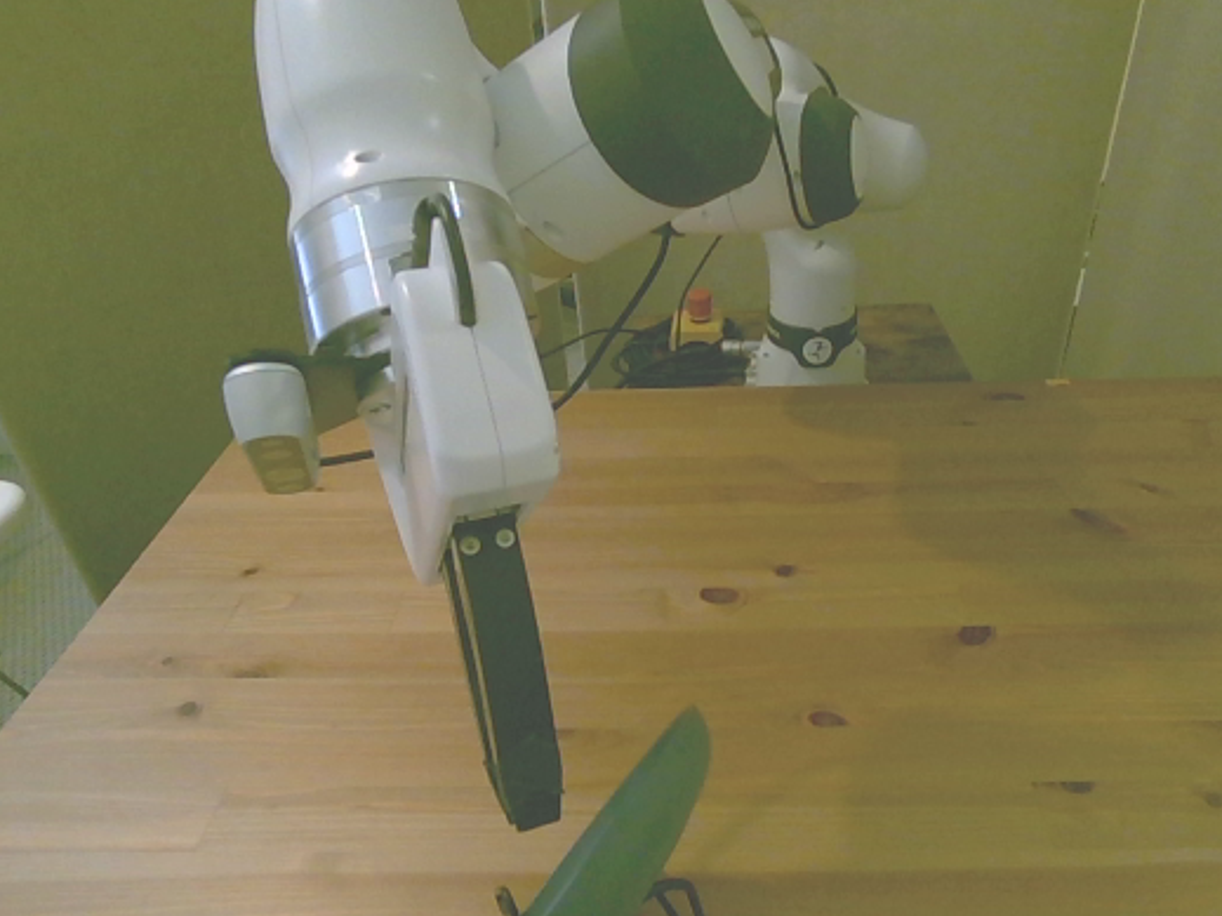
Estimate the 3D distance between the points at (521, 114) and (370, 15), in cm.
7.1
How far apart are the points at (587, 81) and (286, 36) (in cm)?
11.1
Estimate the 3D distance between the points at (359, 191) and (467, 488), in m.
0.136
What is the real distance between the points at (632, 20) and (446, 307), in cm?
16.5
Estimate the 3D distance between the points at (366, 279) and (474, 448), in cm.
10.2
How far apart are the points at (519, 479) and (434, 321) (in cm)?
5.0
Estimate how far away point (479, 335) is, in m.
0.252
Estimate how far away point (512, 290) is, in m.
0.261
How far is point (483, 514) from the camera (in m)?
0.308
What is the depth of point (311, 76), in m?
0.321
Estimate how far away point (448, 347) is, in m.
0.248
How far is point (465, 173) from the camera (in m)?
0.328
